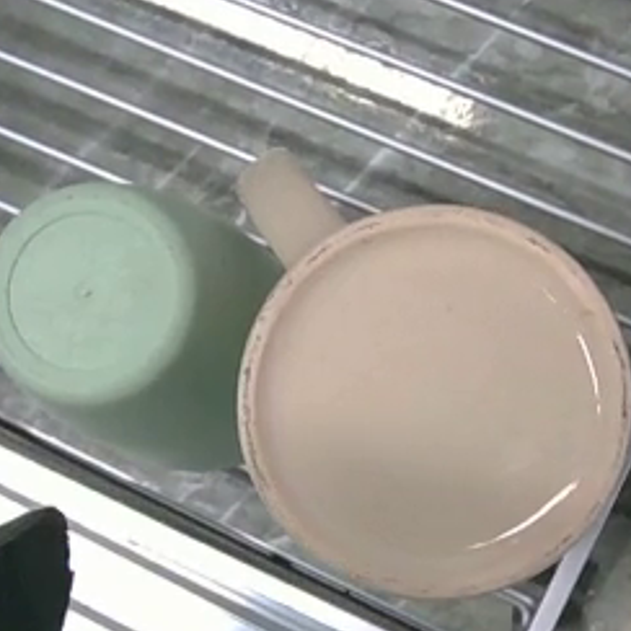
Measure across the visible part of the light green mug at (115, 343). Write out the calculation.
Physical size ≈ 6.0 cm
Edges: (95, 436), (150, 192)
Size in pixels = √((150 − 95)² + (436 − 192)²) = 250 px
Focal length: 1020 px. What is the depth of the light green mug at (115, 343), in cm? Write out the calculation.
Depth = focal length × physical size / size in pixels = 1020 × 6.0 / 250 = 24.5 cm
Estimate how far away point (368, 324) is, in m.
0.192
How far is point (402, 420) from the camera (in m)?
0.191
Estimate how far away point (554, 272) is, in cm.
18.7
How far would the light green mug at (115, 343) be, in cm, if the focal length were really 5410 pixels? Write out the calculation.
Depth = focal length × physical size / size in pixels = 5410 × 6.0 / 250 = 129.8 cm
